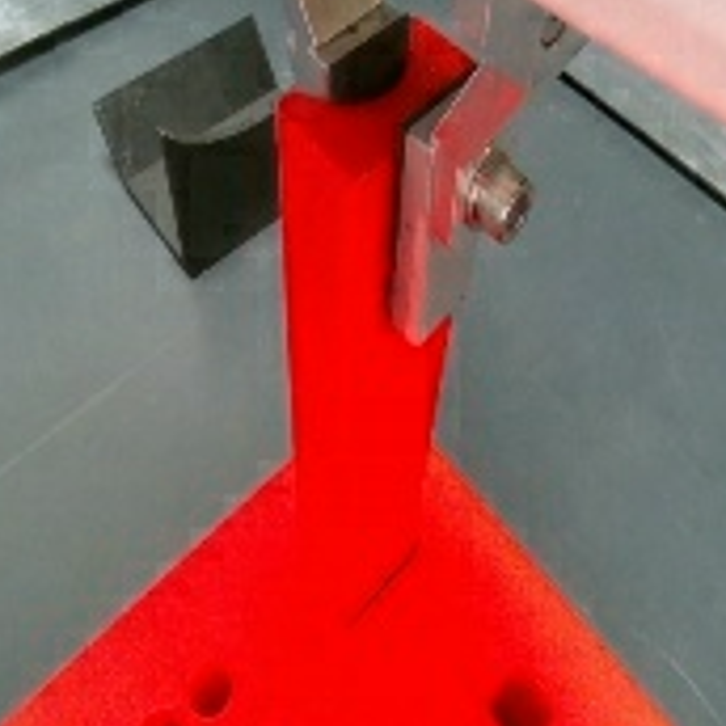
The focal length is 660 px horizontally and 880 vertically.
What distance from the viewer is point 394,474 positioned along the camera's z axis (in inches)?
7.77

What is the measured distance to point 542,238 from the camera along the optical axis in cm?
40.7

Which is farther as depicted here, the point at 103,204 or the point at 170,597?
the point at 103,204

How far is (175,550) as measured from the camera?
0.30 metres

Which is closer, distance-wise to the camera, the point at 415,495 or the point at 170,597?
the point at 415,495

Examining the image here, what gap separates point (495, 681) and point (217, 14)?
444mm

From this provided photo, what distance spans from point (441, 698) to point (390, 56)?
0.16m

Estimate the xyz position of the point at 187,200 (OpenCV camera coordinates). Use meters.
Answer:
(-0.094, -0.065, 0.355)

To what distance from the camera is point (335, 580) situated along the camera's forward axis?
21.0 cm

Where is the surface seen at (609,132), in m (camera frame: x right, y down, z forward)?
(0.168, -0.118, 0.459)

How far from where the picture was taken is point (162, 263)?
39.0cm

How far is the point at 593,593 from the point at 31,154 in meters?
0.40

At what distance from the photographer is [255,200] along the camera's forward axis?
0.39m

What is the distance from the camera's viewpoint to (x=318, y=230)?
0.443 feet

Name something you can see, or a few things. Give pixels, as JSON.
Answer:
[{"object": "fixture", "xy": [192, 132]}]

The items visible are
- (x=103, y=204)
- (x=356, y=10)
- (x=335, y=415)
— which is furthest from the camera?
(x=103, y=204)

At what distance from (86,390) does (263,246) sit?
120 millimetres

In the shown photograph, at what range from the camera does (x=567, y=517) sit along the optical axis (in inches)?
12.38
